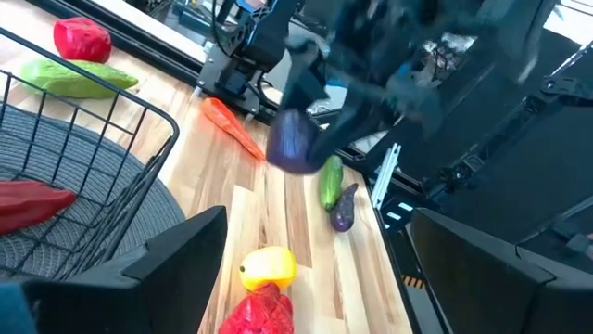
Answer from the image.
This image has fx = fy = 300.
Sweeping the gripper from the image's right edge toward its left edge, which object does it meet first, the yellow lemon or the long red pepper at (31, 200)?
The yellow lemon.
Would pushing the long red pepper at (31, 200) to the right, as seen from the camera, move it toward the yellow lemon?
Yes.
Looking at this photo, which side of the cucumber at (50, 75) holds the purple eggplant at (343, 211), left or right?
Right.
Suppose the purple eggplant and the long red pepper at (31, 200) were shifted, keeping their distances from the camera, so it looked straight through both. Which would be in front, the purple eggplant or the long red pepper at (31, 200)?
The long red pepper.
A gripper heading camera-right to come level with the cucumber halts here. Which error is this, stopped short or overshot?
Overshot.
